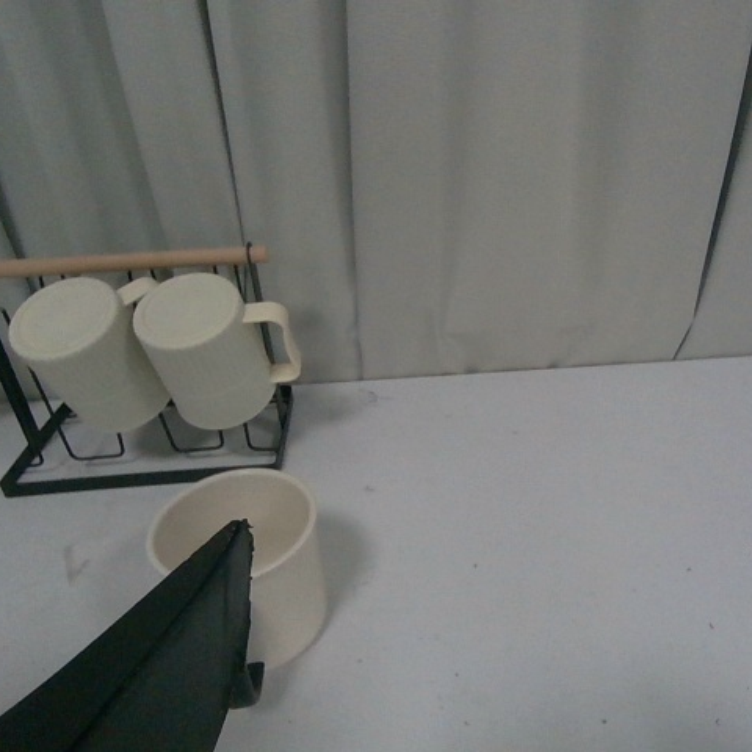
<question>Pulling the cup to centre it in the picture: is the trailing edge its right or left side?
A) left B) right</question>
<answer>A</answer>
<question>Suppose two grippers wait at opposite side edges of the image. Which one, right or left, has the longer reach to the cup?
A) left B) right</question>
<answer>B</answer>
